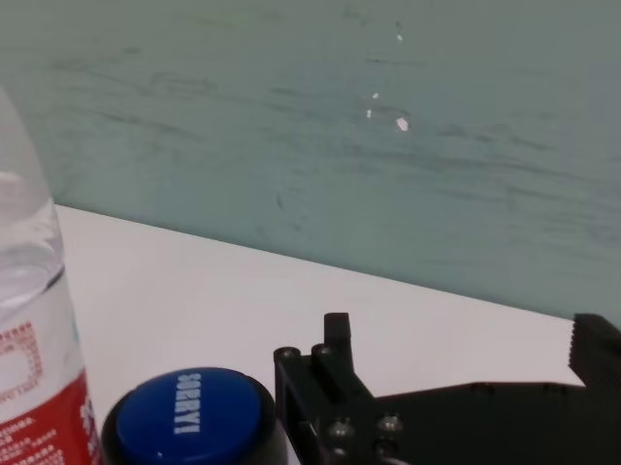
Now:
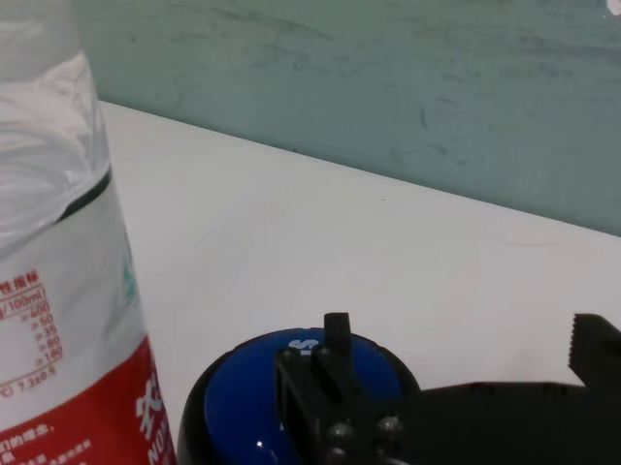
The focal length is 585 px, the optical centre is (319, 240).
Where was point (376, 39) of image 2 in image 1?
[239, 141]
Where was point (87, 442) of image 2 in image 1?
[54, 431]
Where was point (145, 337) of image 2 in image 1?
[83, 368]
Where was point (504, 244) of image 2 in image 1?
[343, 297]
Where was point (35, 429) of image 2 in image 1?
[24, 420]
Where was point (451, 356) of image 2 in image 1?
hidden
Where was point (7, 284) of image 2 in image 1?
[15, 329]
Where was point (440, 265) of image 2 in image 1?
[295, 317]
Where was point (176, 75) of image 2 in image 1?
[62, 165]
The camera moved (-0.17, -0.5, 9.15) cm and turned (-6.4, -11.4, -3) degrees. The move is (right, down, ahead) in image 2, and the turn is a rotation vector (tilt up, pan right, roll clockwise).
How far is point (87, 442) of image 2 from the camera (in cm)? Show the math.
Match in image 1: (54, 431)
Lens distortion: small
With the camera's turn undone = (54, 431) rotated by (6.4, 11.4, 3) degrees = (182, 341)
Shift in y = 341 - 442 = -101 px
Pixels from centre = 341 - 240 = 101 px
Depth = (focal length * move down - pixels from centre * move ahead) / shift = (585 * (-0.5) - 101 * 9.15) / (-101) = (-292.5 - 924.15) / (-101) = -1216.65 / (-101) = 12.0 cm
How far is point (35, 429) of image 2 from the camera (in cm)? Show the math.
Match in image 1: (24, 420)
Lens distortion: small
With the camera's turn undone = (24, 420) rotated by (6.4, 11.4, 3) degrees = (157, 329)
Shift in x = 157 - 35 = 122 px
Pixels from centre = 157 - 319 = -162 px
Depth = (focal length * move right - pixels from centre * move ahead) / shift = (585 * (-0.17) - (-162) * 9.15) / 122 = (-99.45 - (-1482.3)) / 122 = 1382.85 / 122 = 11.3 cm
